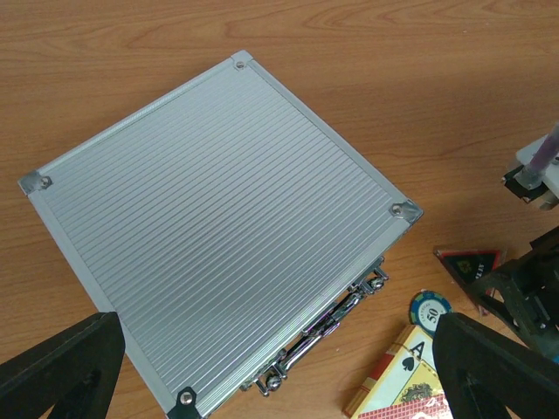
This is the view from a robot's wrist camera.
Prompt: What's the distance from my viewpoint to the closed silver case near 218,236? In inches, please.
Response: Around 8.8 in.

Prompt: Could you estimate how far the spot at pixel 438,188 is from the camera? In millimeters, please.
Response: Looks like 342 mm.

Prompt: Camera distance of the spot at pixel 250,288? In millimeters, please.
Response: 212 mm, roughly.

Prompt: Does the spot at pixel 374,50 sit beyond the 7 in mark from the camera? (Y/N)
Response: Y

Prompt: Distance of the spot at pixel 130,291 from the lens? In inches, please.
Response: About 8.2 in.

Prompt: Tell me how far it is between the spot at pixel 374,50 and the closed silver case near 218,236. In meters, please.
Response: I get 0.303 m.

